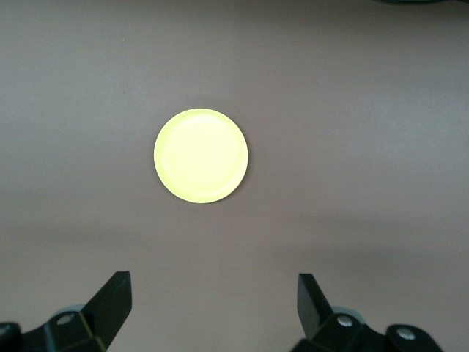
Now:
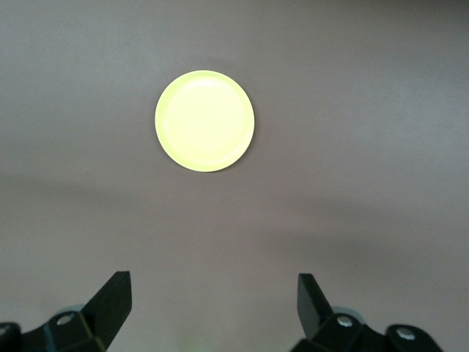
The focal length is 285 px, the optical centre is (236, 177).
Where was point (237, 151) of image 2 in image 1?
[234, 180]
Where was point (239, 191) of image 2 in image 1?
[241, 218]
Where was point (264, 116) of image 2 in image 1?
[257, 144]
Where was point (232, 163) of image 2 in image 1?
[231, 192]
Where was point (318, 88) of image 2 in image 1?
[304, 113]
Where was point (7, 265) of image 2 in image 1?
[21, 315]
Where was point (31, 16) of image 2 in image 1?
[36, 78]
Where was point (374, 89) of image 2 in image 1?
[357, 108]
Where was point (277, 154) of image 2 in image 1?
[273, 179]
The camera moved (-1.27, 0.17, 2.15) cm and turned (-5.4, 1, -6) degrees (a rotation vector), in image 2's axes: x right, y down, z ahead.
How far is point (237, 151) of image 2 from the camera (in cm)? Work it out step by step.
Match in image 1: (234, 180)
Lens distortion: small
Without the rotation = (234, 180) rotated by (5.4, -1, 6) degrees = (230, 153)
Parallax in x = 230 − 237 = -7 px, too small to triangulate
Depth ≈ 53.7 cm
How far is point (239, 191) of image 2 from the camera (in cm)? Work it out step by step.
Match in image 1: (241, 218)
Lens distortion: small
Without the rotation = (241, 218) rotated by (5.4, -1, 6) degrees = (233, 191)
Parallax in x = 233 − 239 = -6 px, too small to triangulate
Depth ≈ 56.2 cm
